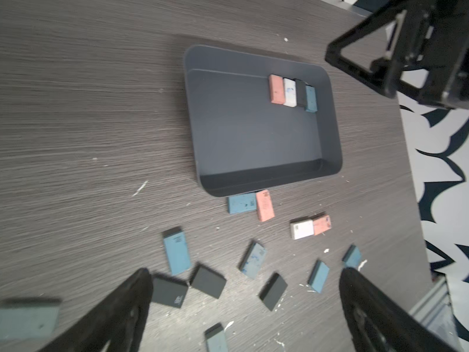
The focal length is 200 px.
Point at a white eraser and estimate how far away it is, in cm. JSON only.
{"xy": [290, 101], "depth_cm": 35.3}
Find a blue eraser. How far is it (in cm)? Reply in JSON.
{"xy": [318, 277], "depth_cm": 35.0}
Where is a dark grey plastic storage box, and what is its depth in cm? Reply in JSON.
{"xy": [263, 144], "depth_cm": 33.1}
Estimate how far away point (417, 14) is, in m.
0.13
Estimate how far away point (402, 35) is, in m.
0.13
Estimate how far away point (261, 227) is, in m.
0.32
